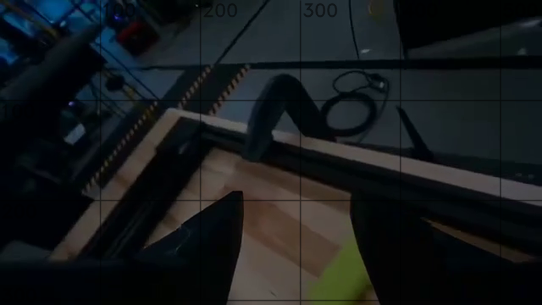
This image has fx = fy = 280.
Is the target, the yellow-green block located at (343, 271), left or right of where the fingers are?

Right.

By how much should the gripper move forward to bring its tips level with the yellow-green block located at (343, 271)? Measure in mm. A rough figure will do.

40 mm.

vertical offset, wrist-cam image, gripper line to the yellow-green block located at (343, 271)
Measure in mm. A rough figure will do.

Down 75 mm.

